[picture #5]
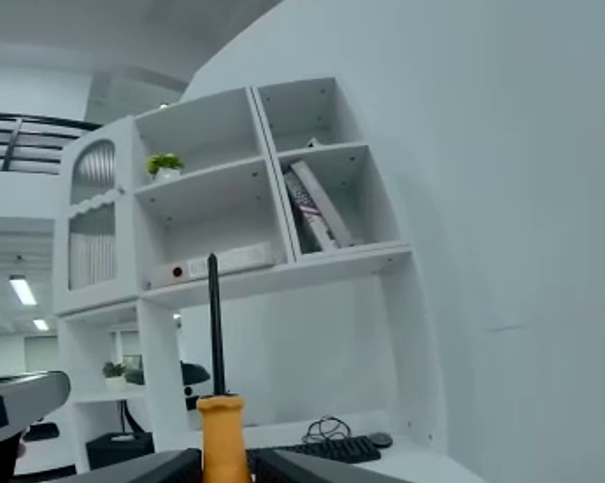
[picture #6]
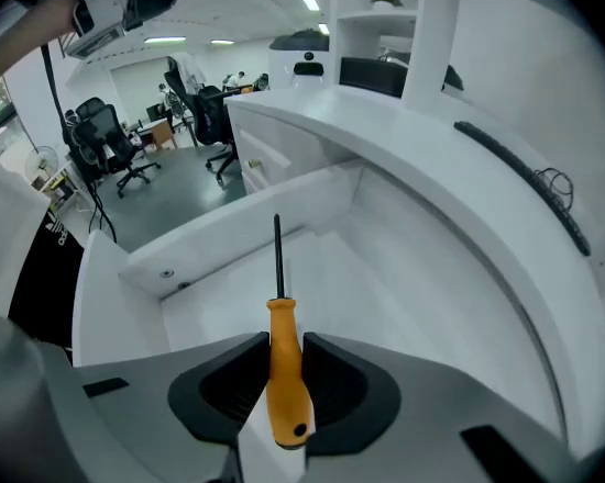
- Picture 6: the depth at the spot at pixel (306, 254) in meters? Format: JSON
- {"answer_m": 0.185}
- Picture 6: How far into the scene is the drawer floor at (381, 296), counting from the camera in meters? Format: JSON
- {"answer_m": 0.166}
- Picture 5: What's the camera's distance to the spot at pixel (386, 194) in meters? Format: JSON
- {"answer_m": 0.698}
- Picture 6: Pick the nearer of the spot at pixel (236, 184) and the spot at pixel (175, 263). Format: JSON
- {"answer": "spot at pixel (175, 263)"}
